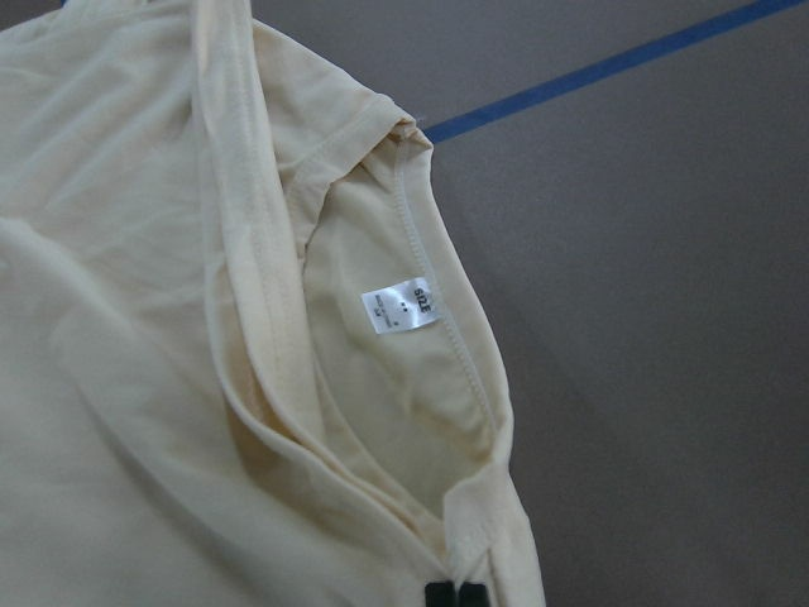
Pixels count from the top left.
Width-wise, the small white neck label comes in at 2.5 centimeters.
